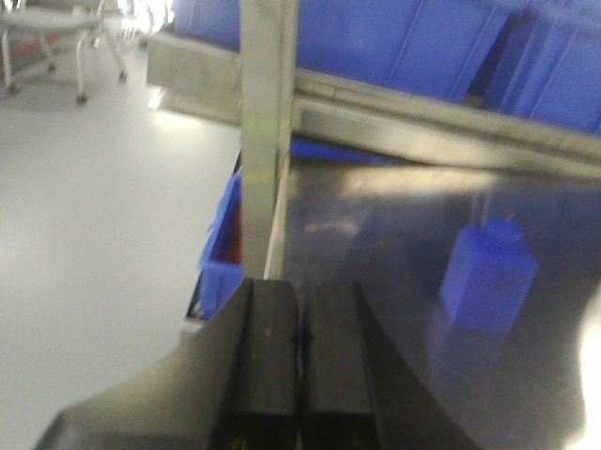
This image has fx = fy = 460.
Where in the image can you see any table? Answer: (x=377, y=244)
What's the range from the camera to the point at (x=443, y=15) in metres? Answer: 0.619 m
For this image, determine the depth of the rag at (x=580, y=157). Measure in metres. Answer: Not in frame
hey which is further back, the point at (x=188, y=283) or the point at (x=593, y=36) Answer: The point at (x=188, y=283)
